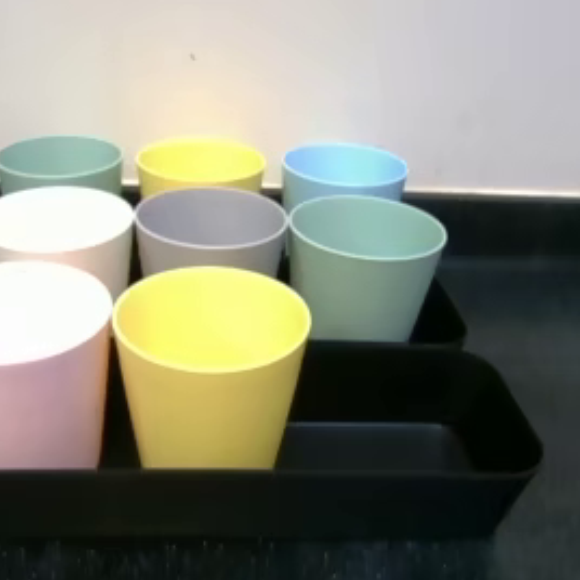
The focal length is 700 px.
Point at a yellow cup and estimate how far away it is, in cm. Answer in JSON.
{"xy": [213, 321], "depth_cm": 29.7}
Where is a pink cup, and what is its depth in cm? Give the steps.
Pixel: (5, 325)
Endpoints: (8, 262), (8, 468)
Size in the image = 468 - 262 = 206 px
Actual size ≈ 8.2 cm
Distance = focal length × actual size / size in the image = 700 × 8.2 / 206 = 27.9 cm
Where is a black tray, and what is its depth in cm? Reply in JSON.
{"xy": [390, 405], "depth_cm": 33.7}
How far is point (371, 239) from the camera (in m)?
0.368
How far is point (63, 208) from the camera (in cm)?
35.5
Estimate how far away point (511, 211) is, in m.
0.482
